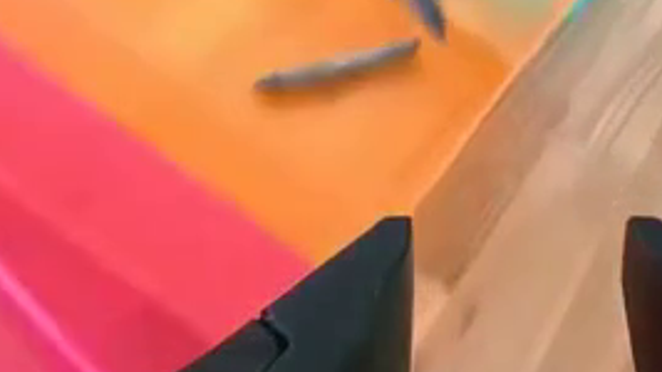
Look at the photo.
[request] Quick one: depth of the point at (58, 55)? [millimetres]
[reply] 327 millimetres
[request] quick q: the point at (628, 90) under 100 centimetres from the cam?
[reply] yes
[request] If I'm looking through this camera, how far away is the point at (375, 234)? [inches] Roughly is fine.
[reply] 4 inches
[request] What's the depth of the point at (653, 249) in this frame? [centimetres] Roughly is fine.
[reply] 9 centimetres
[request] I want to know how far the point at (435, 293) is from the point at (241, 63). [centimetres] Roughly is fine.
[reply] 14 centimetres
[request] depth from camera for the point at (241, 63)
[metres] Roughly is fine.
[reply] 0.37 metres
